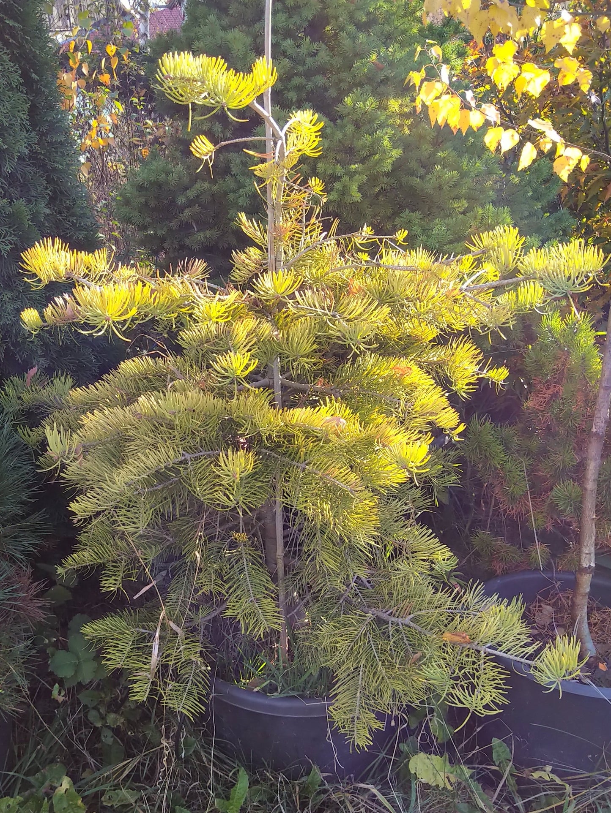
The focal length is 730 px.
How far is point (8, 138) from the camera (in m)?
2.019
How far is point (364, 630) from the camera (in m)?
1.593
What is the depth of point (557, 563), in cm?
211.4
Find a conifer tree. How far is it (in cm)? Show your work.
Pixel: (290, 438)
Endpoints: (217, 58), (354, 740)
Apparent size = √((354 - 217)² + (740 - 58)²) = 696 px
True size ≈ 147.6 cm
Distance from the camera = focal length × true size / apparent size = 730 × 147.6 / 696 = 154.8 cm
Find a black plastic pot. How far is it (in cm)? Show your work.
Pixel: (288, 734)
Endpoints: (212, 713), (390, 750)
Apparent size = √((390 - 212)² + (750 - 713)²) = 182 px
True size ≈ 43.5 cm
Distance from the camera = focal length × true size / apparent size = 730 × 43.5 / 182 = 174.5 cm
